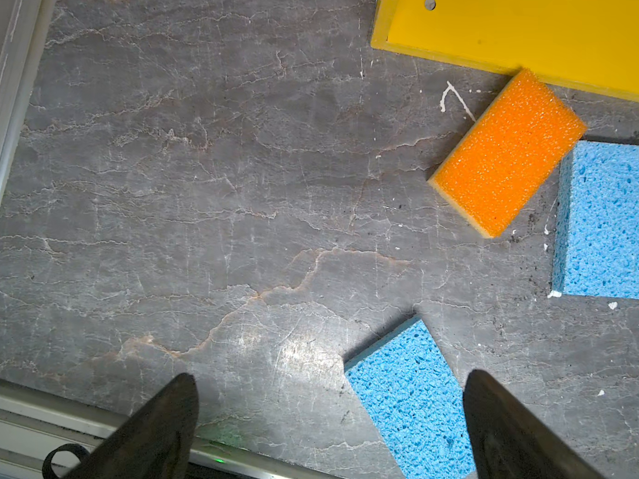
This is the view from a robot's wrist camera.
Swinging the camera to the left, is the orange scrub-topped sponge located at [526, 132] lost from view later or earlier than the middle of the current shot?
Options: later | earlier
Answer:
earlier
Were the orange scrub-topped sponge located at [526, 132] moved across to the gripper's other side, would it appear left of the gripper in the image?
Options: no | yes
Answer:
yes
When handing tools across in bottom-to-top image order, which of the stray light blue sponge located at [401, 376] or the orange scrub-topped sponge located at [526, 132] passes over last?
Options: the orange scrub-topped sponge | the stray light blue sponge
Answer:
the orange scrub-topped sponge
